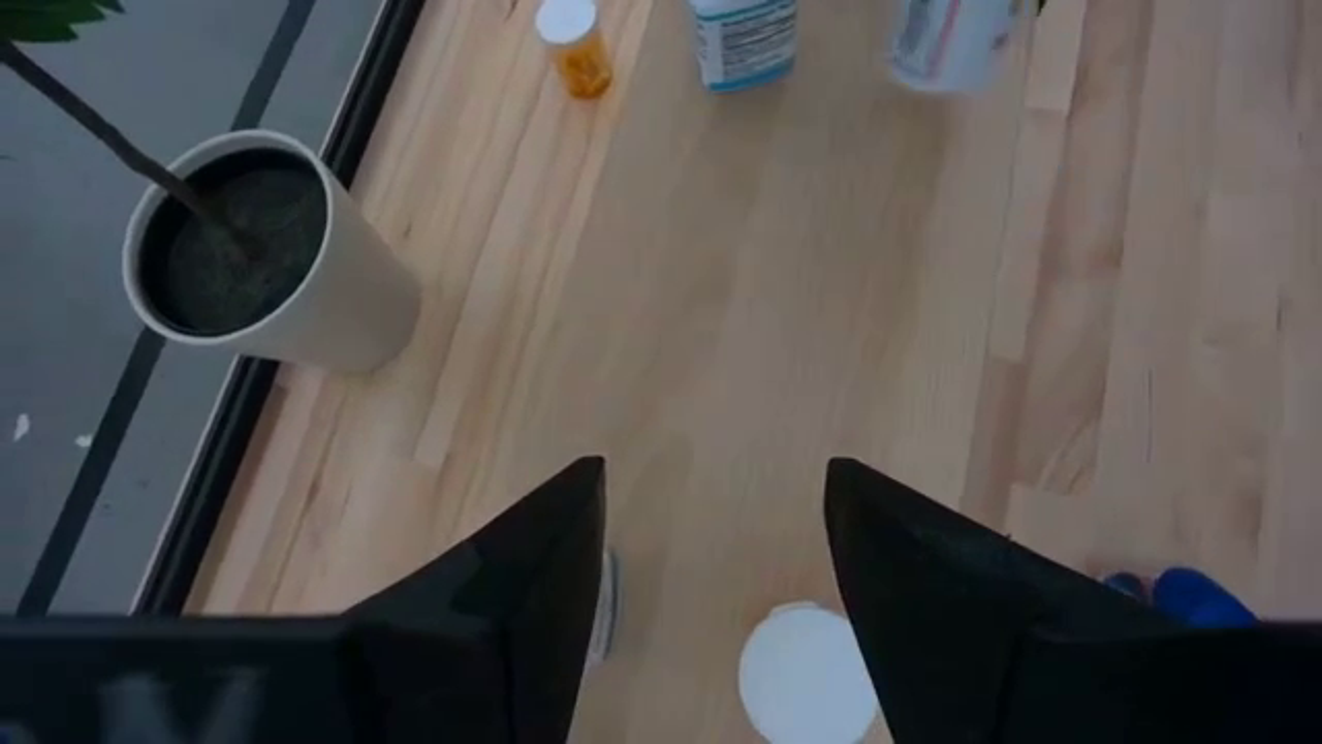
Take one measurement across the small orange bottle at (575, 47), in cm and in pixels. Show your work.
Real span ≈ 3.8 cm
Endpoints: (552, 54), (602, 40)
Span in pixels = √((602 − 552)² + (54 − 40)²) = 52 px
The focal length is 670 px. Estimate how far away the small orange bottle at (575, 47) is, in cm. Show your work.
Distance from the camera = focal length × real span / span in pixels = 670 × 3.8 / 52 = 49.0 cm
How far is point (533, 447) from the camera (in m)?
0.310
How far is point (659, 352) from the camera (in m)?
0.313
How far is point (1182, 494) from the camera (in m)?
0.405
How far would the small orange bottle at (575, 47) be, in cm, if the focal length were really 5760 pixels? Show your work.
Distance from the camera = focal length × real span / span in pixels = 5760 × 3.8 / 52 = 420.9 cm
